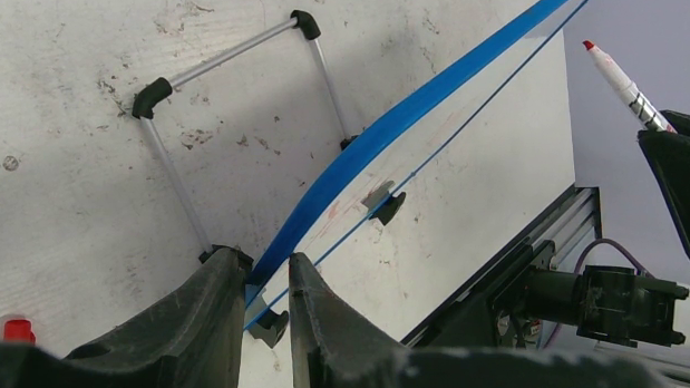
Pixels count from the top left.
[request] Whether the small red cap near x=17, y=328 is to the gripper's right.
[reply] no
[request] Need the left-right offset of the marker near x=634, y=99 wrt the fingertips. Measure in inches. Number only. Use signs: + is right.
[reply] 7.8
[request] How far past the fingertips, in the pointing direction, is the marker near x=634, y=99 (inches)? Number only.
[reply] 5.2
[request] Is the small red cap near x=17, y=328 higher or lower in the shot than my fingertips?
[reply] lower
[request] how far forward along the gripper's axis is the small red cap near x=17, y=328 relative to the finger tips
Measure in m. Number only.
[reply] 0.013
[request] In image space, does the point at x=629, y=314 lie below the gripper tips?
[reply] yes
